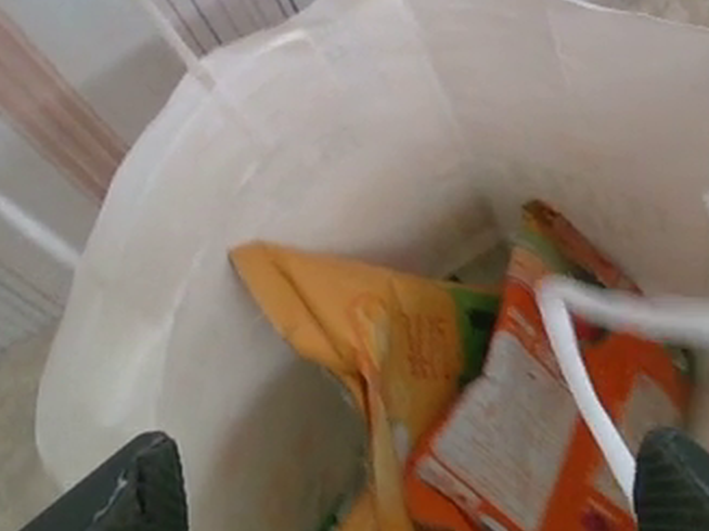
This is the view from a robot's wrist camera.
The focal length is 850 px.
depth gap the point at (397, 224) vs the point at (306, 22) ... 10.8 cm
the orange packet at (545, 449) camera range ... 36.4 cm
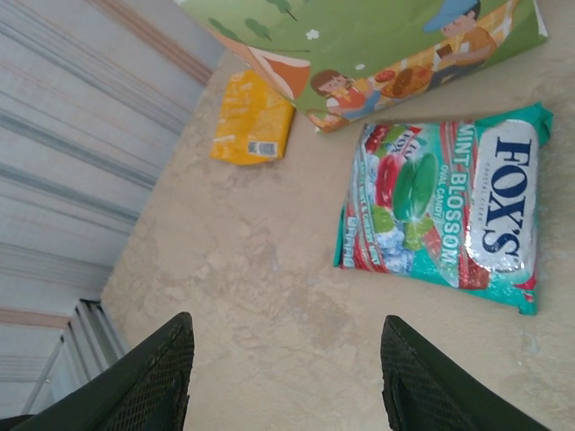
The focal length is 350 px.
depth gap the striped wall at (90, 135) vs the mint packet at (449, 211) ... 34.3 cm
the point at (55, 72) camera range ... 52.4 cm
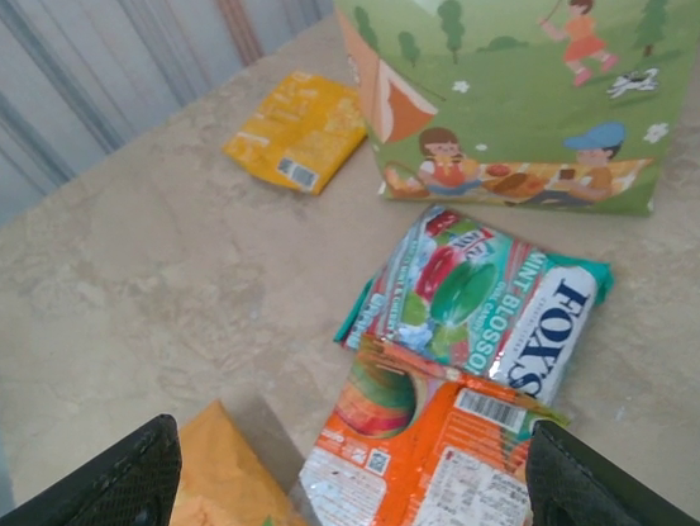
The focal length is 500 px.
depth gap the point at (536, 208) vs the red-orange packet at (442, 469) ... 12.7 cm
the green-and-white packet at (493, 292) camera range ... 31.2 cm
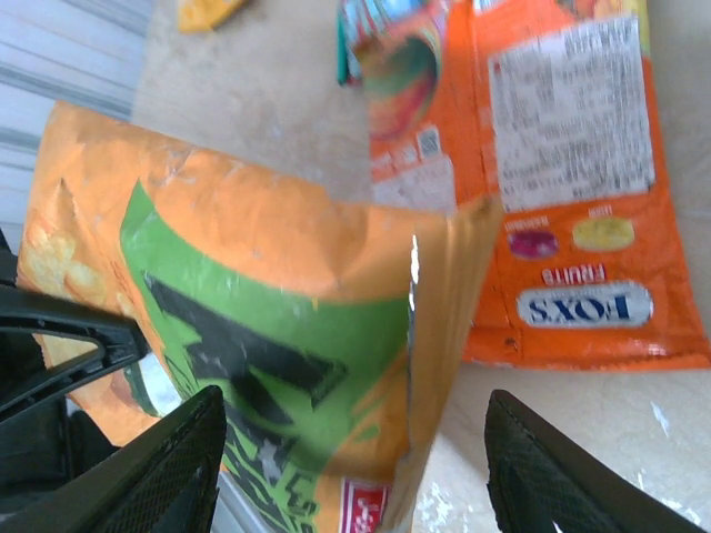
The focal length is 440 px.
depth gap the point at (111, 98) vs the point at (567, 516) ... 52.8 cm
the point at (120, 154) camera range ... 11.9 cm
